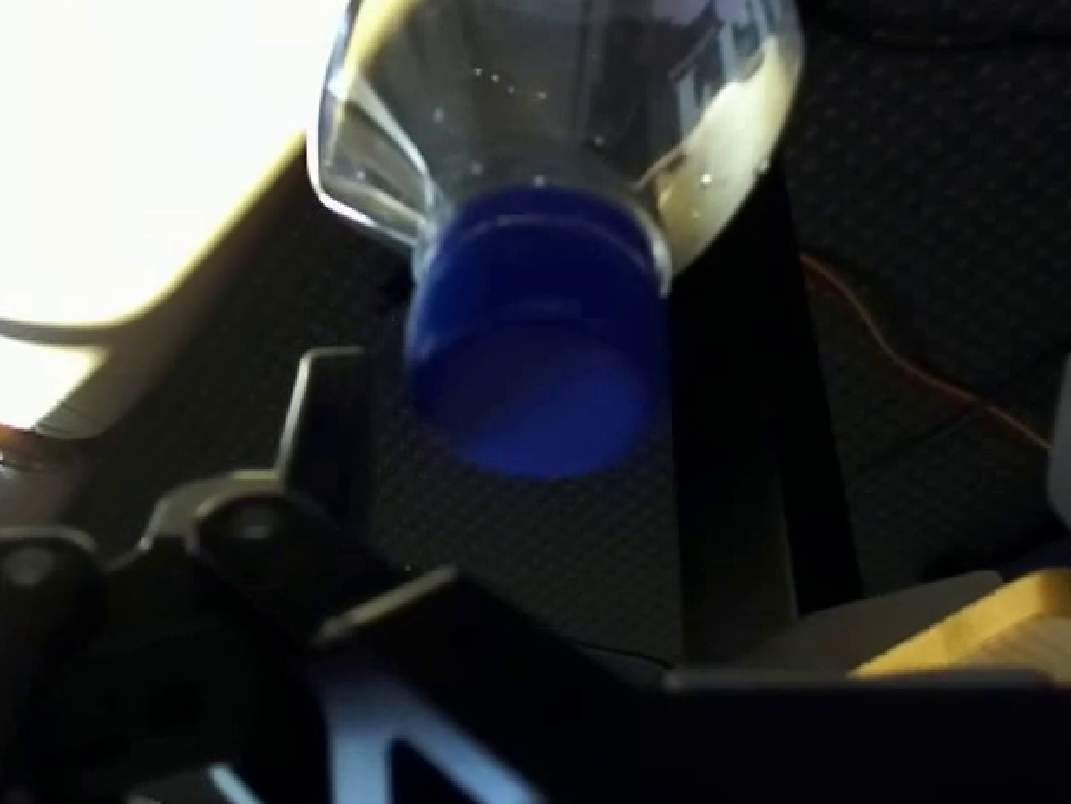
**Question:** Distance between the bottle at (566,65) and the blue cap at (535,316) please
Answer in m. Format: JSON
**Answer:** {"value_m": 0.052}

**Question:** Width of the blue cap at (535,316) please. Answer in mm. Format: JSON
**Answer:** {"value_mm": 30}

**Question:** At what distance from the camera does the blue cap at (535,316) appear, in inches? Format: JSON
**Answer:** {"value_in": 5.5}

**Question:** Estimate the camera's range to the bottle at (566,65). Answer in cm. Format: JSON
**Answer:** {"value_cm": 17.9}

